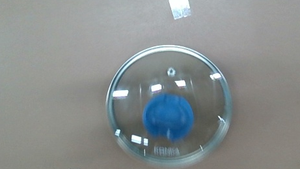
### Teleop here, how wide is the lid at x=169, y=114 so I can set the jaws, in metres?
0.175 metres

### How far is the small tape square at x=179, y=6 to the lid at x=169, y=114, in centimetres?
approx 14.2 centimetres

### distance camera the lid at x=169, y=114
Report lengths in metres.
Roughly 0.329 metres.

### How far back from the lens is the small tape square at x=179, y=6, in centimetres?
Estimated at 33.2 centimetres.

